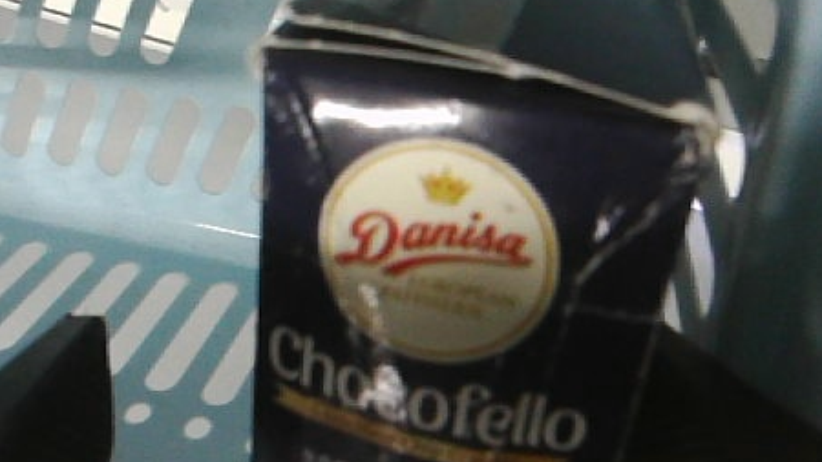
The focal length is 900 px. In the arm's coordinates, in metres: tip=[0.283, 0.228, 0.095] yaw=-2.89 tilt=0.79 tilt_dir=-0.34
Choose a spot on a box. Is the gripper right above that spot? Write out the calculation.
Box: at (488, 125)
Where the gripper would land: (348, 379)
Gap right in the picture ≈ 0.038 m
Gap up in the picture ≈ 0.031 m
Picture right, in the arm's axes = (cos(yaw), sin(yaw)) = (cos(-2.89), sin(-2.89)) = (-0.969, -0.249)
Picture up, in the arm's axes = (-sin(yaw), cos(yaw)) = (0.249, -0.969)
Move = gap right × picture right + gap up × picture up = 0.038 × (-0.969, -0.249) + 0.031 × (0.249, -0.969) = (-0.029, -0.040) m
Target = tip + move = (0.283, 0.228) + (-0.029, -0.040) = (0.254, 0.188) m
Distance to move = √((-0.029)² + (-0.040)²) = 0.049 m
Lined up (within 0.02 m)? 0.049 ≥ 0.02, so no
